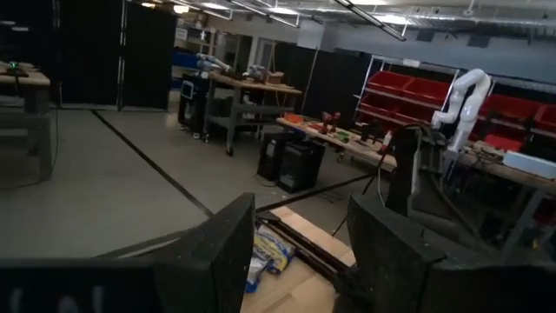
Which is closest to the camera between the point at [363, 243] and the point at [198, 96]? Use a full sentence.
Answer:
Between the point at [198, 96] and the point at [363, 243], the nearer to the camera turns out to be the point at [363, 243].
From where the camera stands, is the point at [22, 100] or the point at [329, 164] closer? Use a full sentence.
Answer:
Checking the point at [22, 100] against the point at [329, 164], the one with less depth is the point at [22, 100].
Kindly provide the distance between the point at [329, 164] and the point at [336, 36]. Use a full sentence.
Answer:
The segment joining the point at [329, 164] and the point at [336, 36] has a length of 2.46 m.
